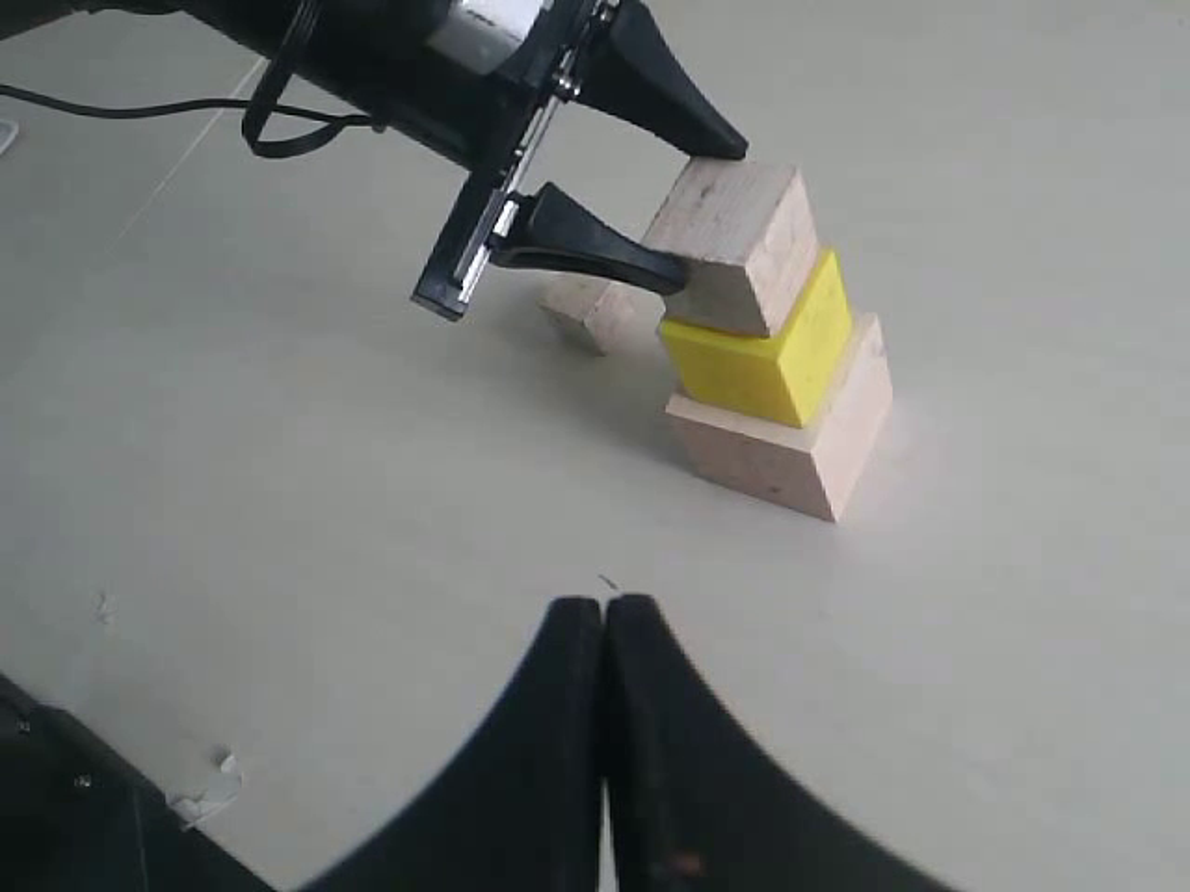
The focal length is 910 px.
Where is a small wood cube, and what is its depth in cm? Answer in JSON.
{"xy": [807, 469], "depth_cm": 43.9}
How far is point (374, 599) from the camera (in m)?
0.563
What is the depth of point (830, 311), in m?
0.415
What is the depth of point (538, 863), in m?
0.063
